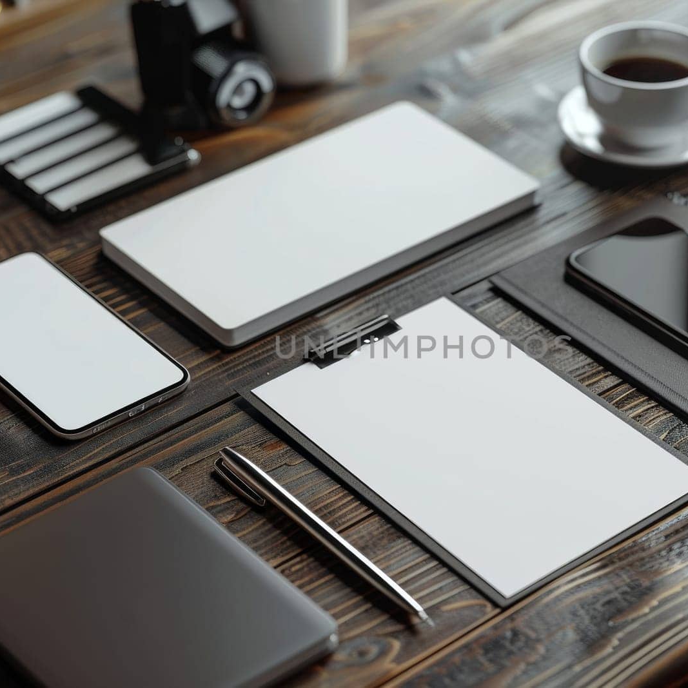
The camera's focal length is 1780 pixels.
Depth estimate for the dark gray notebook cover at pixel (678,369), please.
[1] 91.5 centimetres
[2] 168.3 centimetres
[1] 91.5 centimetres
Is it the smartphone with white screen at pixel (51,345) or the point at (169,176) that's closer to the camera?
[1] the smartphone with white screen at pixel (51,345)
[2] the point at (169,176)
[1] the smartphone with white screen at pixel (51,345)
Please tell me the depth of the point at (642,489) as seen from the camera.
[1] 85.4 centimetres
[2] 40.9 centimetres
[1] 85.4 centimetres
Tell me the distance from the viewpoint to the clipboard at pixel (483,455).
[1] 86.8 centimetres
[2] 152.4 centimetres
[1] 86.8 centimetres
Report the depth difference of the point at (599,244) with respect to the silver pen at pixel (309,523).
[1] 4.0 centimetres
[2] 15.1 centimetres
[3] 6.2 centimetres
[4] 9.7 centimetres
[2] 15.1 centimetres
